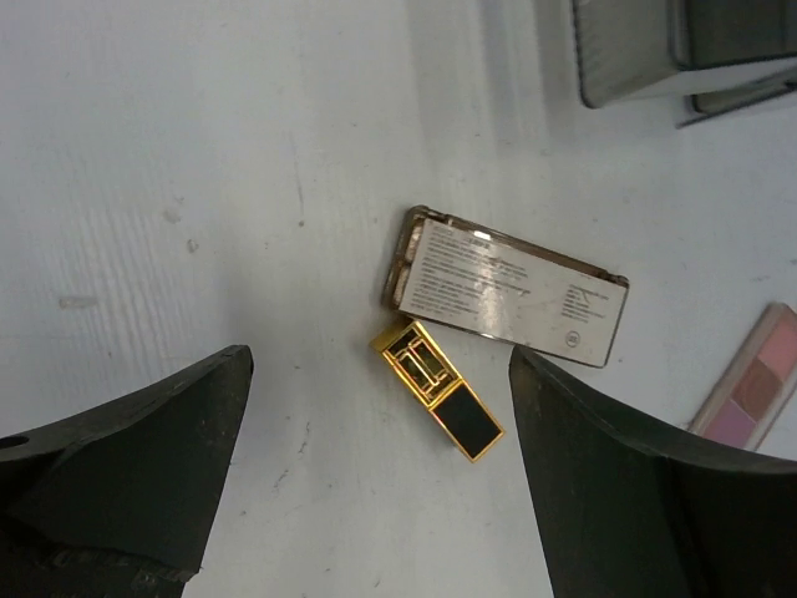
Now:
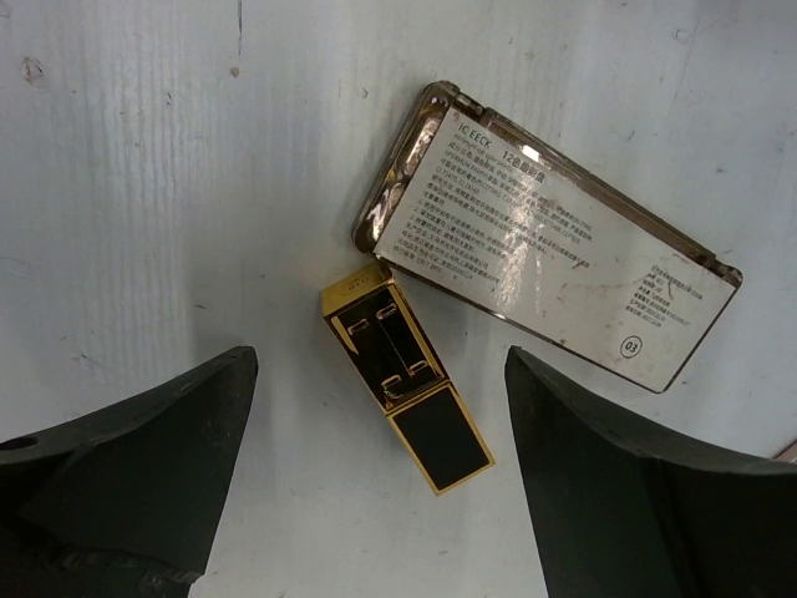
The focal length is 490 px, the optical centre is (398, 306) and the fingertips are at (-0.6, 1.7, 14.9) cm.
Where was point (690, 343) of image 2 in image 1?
[610, 329]
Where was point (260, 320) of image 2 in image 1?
[335, 369]
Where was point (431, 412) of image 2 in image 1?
[456, 402]
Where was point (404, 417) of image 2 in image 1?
[439, 408]
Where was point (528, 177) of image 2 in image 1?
[479, 247]
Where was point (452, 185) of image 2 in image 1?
[437, 260]
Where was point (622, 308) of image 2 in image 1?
[558, 315]
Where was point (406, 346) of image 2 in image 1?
[432, 363]
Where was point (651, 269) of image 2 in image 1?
[569, 287]
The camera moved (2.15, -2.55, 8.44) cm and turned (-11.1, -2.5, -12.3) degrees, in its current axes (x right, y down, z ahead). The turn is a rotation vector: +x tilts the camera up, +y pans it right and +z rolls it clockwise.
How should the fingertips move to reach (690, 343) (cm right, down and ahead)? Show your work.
Match in image 1: (610, 329)
Lens distortion: small
Corrected for the turn = (610, 329) rotated by (11.1, 2.5, 12.3) degrees = (636, 282)
Shift in y = 282 − 343 = -61 px
Pixels from centre = 282 − 306 = -24 px
Depth = (focal length × move down − pixels from centre × move ahead) ÷ shift = (490 × (-2.55) − (-24) × 8.44) ÷ (-61) = (-1249.5 − (-202.56)) ÷ (-61) = -1046.94 ÷ (-61) = 17.2 cm
Right of the camera ≈ 10.4 cm
Down from the camera ≈ 1.3 cm
Offset = (right, down, depth) − fingertips = (10.4, 1.3, 17.2) − (-0.6, 1.7, 14.9) = (11.0, -0.4, 2.3) cm
Between the fingers? no
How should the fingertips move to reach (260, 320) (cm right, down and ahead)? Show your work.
Match in image 1: (335, 369)
Lens distortion: small
Corrected for the turn = (335, 369) rotated by (11.1, 2.5, 12.3) degrees = (355, 262)
Shift in x = 355 − 260 = 95 px
Pixels from centre = 355 − 398 = -43 px
Depth = (focal length × move right − pixels from centre × move ahead) ÷ shift = (490 × 2.15 − (-43) × 8.44) ÷ 95 = (1053.5 − (-362.92)) ÷ 95 = 1416.42 ÷ 95 = 14.9 cm
Right of the camera = (x − centre x) × depth ÷ focal length = (260 − 398) × 14.9 ÷ 490 = -4.2 cm
Down from the camera = (y − centre y) × depth ÷ focal length = (320 − 306) × 14.9 ÷ 490 = 0.4 cm
Offset = (right, down, depth) − fingertips = (-4.2, 0.4, 14.9) − (-0.6, 1.7, 14.9) = (-3.6, -1.3, 0.0) cm
Between the fingers? maybe
